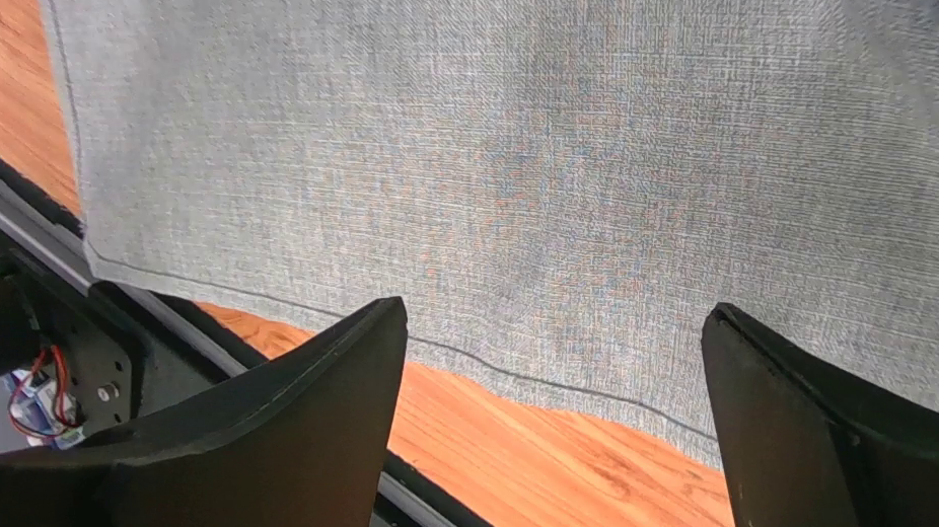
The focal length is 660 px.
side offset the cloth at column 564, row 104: 0.004 m right
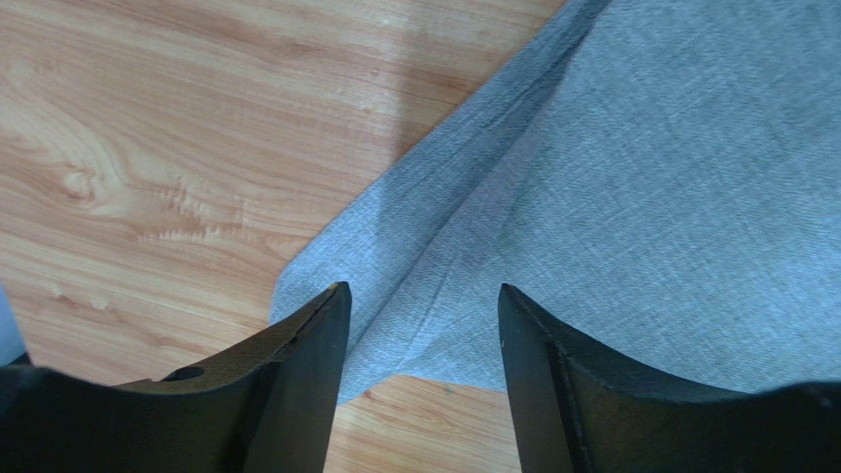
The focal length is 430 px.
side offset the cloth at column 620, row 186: 0.068 m right
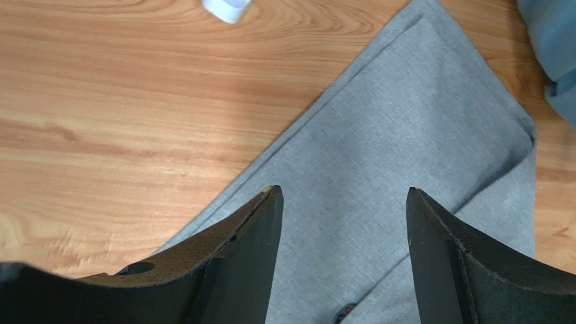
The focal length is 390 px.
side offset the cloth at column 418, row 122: 0.069 m right
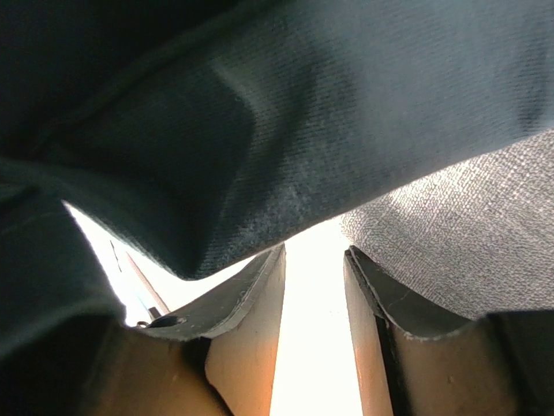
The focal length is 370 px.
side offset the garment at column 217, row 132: 0.020 m left
